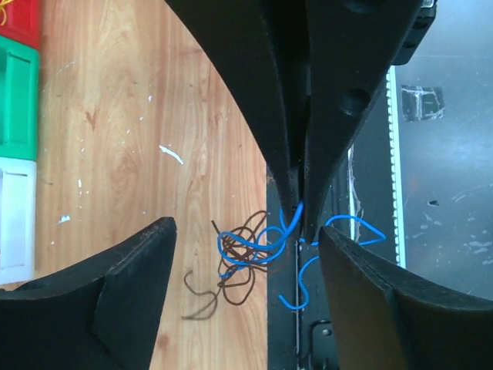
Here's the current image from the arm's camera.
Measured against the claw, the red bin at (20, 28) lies left.
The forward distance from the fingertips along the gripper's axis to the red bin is 26.1 cm.
